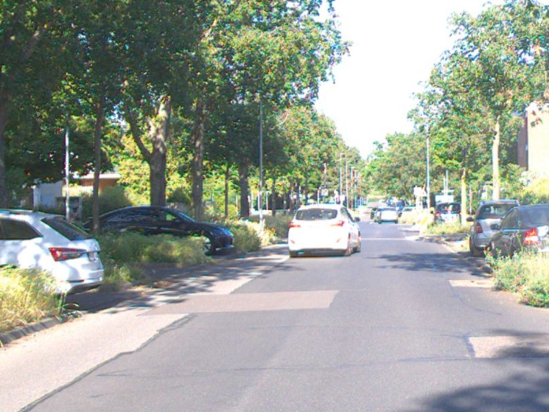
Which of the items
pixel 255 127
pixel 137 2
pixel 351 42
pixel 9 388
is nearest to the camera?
pixel 9 388

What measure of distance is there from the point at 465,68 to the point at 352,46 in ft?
31.3

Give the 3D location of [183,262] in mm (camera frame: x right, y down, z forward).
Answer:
(-2311, 1380, 31253)

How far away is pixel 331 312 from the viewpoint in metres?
16.3

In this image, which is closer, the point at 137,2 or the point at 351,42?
the point at 137,2

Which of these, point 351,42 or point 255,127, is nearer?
point 351,42

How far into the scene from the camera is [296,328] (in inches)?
576

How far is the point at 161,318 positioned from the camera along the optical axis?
16708 mm

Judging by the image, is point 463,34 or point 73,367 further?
point 463,34

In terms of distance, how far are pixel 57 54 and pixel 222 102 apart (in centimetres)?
2625

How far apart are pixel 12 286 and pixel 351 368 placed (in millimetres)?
6301

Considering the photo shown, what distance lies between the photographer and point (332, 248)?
3456 cm

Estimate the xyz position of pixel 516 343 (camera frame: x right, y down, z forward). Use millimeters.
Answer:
(2539, 1381, 12364)

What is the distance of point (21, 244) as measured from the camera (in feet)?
59.5

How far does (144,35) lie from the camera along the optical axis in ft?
91.1

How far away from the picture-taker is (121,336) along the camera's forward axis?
569 inches

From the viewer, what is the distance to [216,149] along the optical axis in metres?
56.9

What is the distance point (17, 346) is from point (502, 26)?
28.2 metres

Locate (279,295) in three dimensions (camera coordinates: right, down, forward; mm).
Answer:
(93, 1408, 19698)

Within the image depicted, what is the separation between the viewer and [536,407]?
846 centimetres

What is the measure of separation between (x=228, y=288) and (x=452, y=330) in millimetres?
8987

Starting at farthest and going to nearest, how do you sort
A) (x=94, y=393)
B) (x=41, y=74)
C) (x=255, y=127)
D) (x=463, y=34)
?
(x=255, y=127)
(x=463, y=34)
(x=41, y=74)
(x=94, y=393)

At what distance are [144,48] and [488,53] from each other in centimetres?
1379
